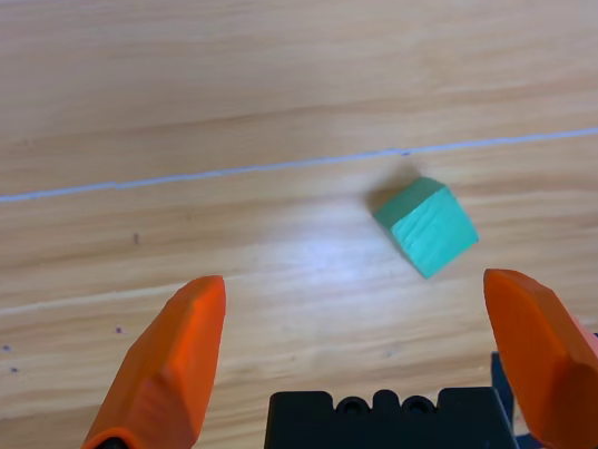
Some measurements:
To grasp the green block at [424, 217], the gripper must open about 4.1 cm.
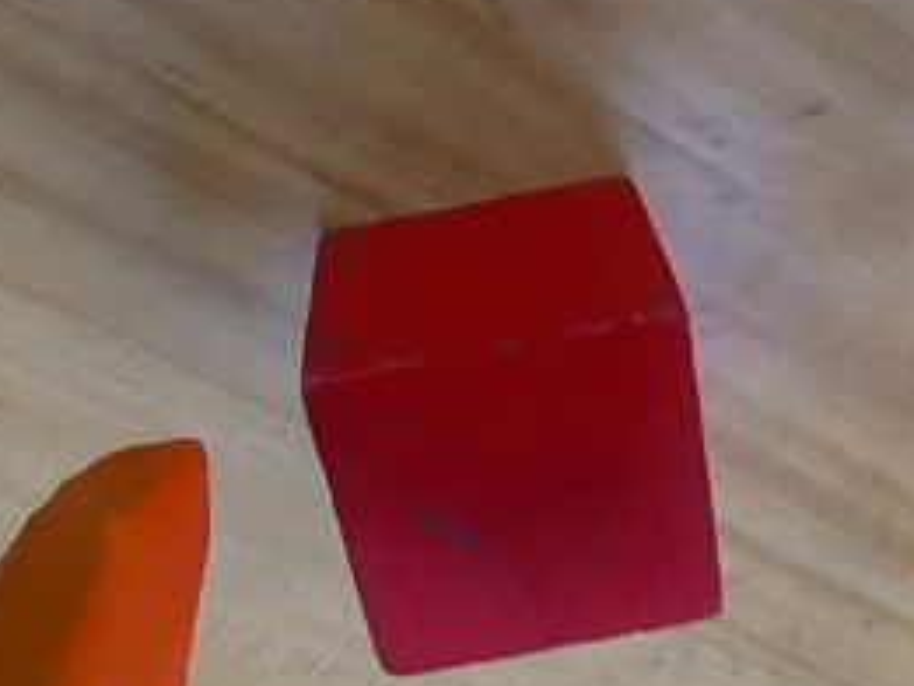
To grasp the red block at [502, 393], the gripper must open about 3.8 cm.
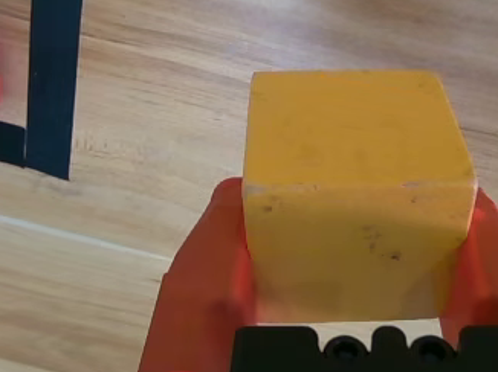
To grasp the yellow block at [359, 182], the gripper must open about 4.2 cm.
